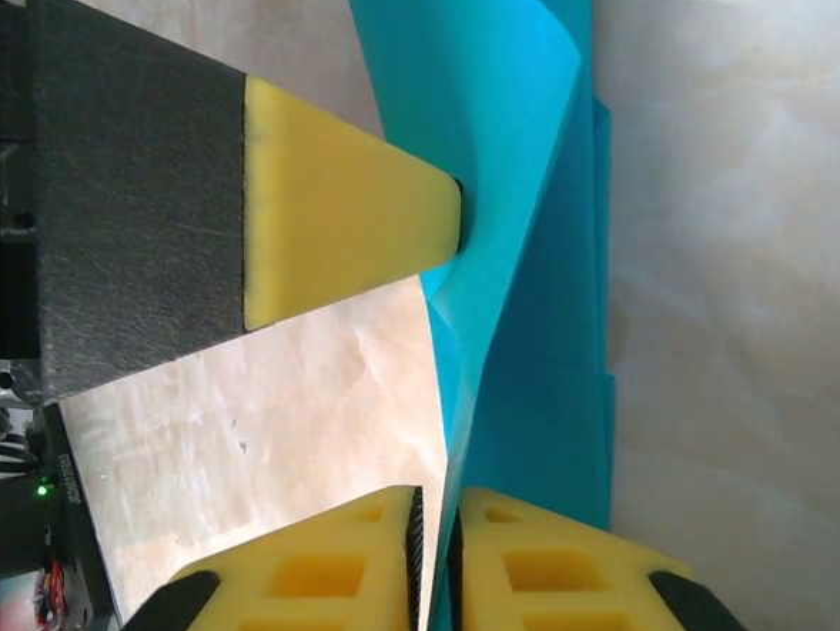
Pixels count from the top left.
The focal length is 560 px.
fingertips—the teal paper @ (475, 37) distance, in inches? 3.2
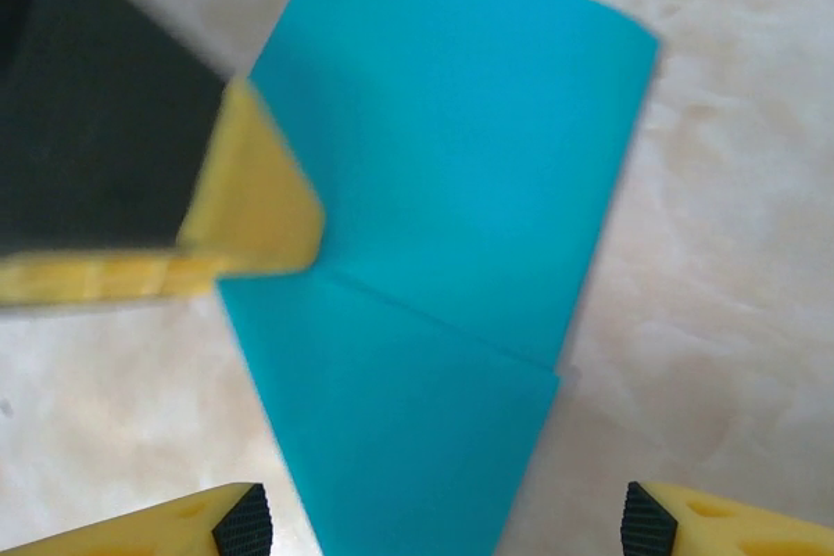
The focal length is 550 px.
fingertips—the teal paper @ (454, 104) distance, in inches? 4.3
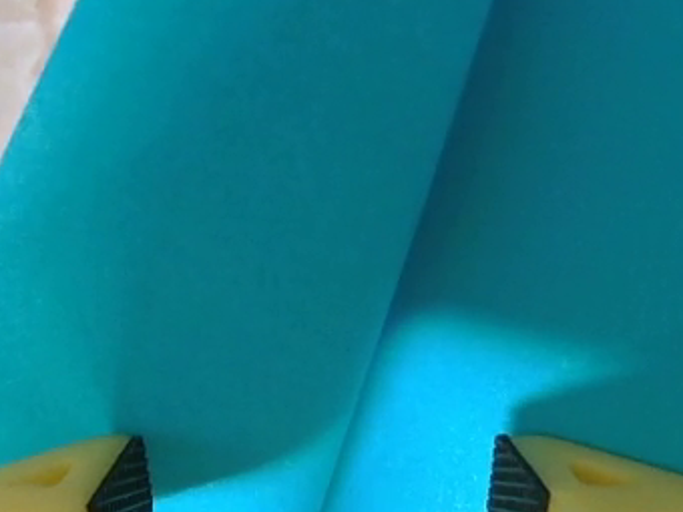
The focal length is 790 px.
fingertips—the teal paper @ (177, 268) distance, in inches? 1.2
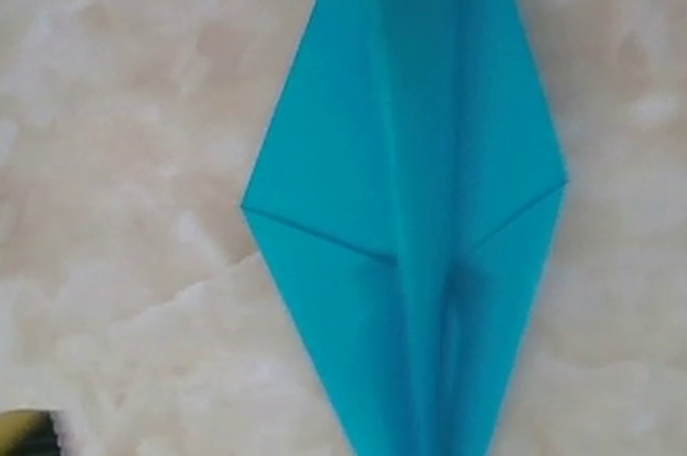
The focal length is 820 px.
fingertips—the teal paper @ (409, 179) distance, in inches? 6.8
